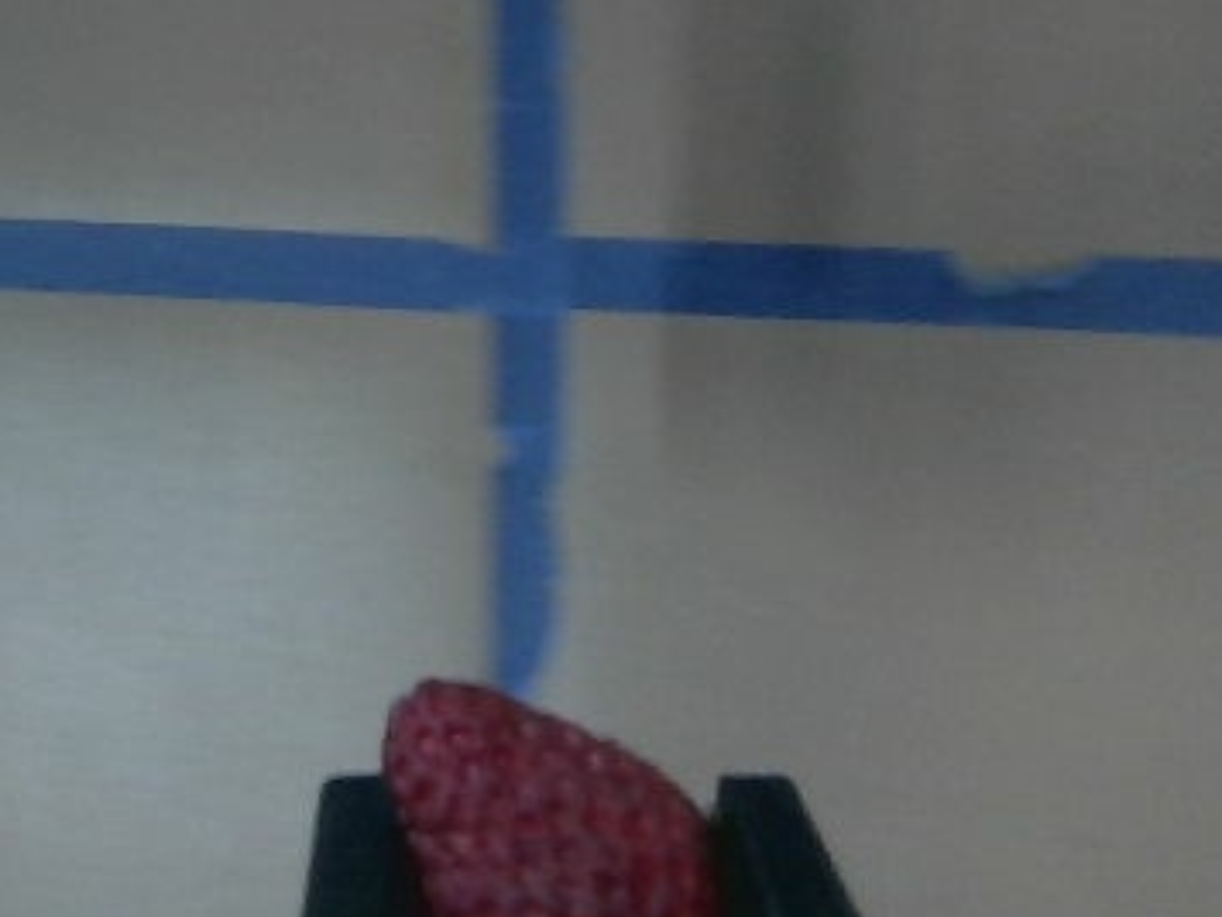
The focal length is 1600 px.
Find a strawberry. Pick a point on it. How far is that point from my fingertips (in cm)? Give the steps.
Where the fingertips would meet: pixel (559, 878), depth ≈ 16.0 cm
Strawberry: pixel (564, 867), depth ≈ 13.0 cm
Ahead = object depth − fingertip depth = 13.0 − 16.0 = -3.0 cm
Right of the fingertips ≈ -0.2 cm
Down from the fingertips ≈ -1.2 cm
Straight-line distance = √(ahead² + right² + down²) = √((-3.0)² + (-0.2)² + (-1.2)²) = 3.2 cm
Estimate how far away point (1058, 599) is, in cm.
21.1
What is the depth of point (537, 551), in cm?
21.9
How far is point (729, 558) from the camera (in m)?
0.216
